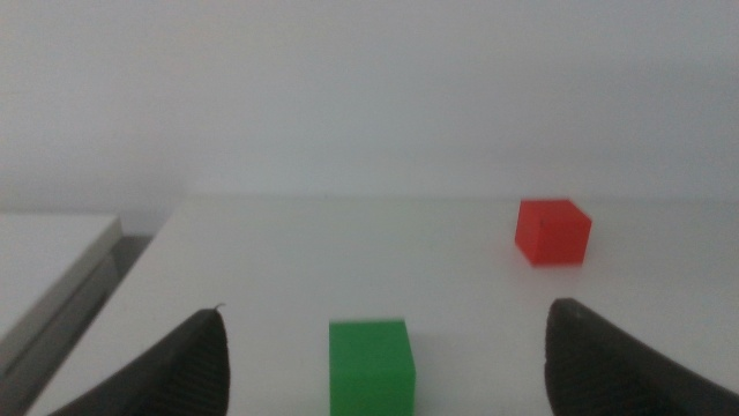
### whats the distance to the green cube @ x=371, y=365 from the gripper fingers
197 mm

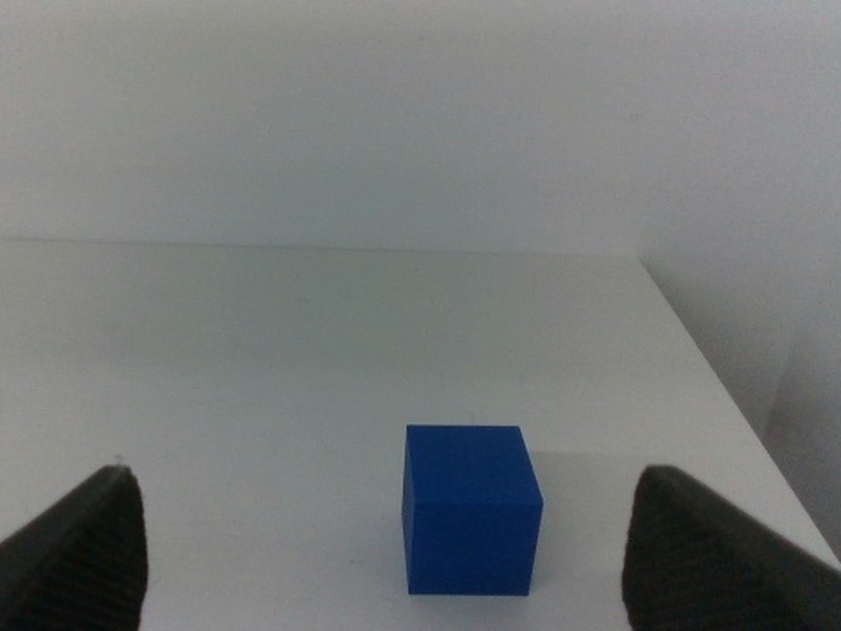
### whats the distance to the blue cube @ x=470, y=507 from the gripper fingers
194 mm

